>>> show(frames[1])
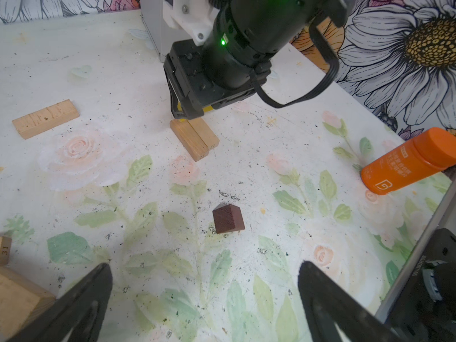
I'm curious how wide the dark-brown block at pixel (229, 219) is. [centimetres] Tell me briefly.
Approximately 3.8 centimeters.

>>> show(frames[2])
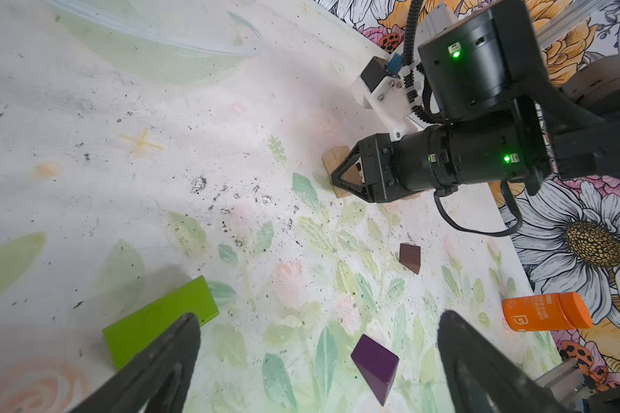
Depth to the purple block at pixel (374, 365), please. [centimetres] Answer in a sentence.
It's about 25.6 centimeters away.

